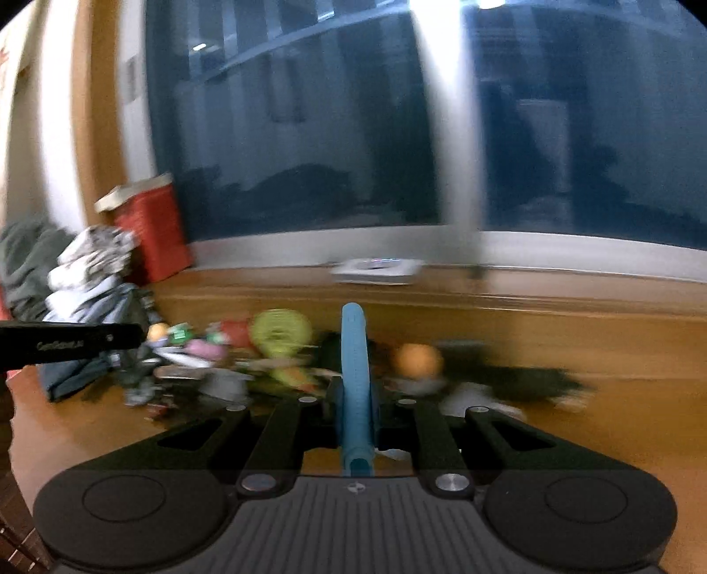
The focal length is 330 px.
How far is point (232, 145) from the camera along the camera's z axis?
1.723 ft

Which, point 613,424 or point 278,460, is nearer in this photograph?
point 278,460

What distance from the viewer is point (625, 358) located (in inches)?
11.40

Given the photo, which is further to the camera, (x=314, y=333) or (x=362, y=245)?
(x=362, y=245)

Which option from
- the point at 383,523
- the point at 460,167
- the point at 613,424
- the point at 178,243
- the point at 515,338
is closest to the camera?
the point at 383,523

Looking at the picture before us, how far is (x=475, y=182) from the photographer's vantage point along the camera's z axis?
0.379 metres

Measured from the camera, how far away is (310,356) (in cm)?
39.9

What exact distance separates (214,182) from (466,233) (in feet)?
1.573

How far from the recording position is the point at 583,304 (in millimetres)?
301

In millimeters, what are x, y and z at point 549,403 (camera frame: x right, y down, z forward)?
(204, 102, 298)

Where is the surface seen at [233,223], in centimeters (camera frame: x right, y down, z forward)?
(-23.9, -16.3, 59.5)

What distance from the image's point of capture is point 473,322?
1.146 feet

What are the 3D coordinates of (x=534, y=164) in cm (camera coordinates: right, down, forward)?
(22.4, -18.0, 34.7)

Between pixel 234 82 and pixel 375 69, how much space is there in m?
0.274

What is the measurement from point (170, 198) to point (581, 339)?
75.0 cm

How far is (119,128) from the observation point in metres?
0.535

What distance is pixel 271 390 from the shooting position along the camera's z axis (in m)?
0.376

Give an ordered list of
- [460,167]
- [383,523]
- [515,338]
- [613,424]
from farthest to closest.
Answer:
1. [460,167]
2. [515,338]
3. [613,424]
4. [383,523]

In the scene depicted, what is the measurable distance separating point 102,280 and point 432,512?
0.656m

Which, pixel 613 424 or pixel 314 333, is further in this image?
pixel 314 333

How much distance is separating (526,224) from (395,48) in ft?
0.986

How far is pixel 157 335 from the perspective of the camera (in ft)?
1.721

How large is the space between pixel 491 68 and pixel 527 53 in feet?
0.189
